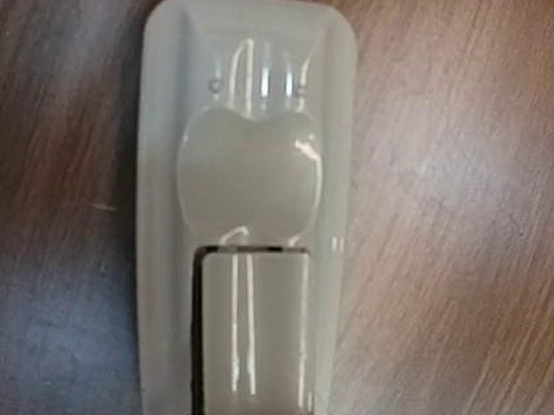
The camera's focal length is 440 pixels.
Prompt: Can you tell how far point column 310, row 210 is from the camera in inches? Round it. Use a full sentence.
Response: The estimated depth of point column 310, row 210 from the camera is 4 inches.

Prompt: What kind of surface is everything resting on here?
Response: It's a brown surface with a wood-grain look.

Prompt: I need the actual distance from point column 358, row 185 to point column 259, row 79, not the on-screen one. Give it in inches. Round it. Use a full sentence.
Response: The real-world distance between point column 358, row 185 and point column 259, row 79 is approximately 2 inches.

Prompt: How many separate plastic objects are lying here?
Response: Just one.

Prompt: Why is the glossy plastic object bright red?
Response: It isn't red; it's a pale greyish beige.

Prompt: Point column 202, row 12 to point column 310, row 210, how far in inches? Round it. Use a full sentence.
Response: From point column 202, row 12 to point column 310, row 210 it is 2 inches.

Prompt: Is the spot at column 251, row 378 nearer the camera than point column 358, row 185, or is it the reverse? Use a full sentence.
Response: Of the spot at column 251, row 378 and point column 358, row 185, the camera is closer to the spot at column 251, row 378.

